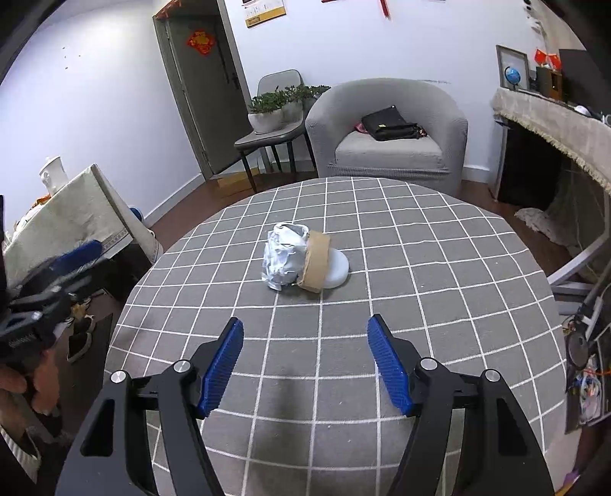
Operator: i need the depth for point (142,100)
Robot: about 134.4 cm
Operator: For point (367,231) and point (301,332), how much farther from the camera is the first?
Robot: about 7.5 cm
Operator: What's the range from the camera to point (286,451)?
Robot: about 10.9 cm
Operator: Estimate the distance between the camera and point (420,367).
Robot: about 7.0 cm
Operator: I'd like the distance from the camera to point (163,427).
Robot: about 4.3 cm
Operator: How far is point (467,384) from where the picture was taken?
Robot: about 6.2 cm
Operator: Say how far point (142,100) is from point (367,231).
Robot: about 231.2 cm
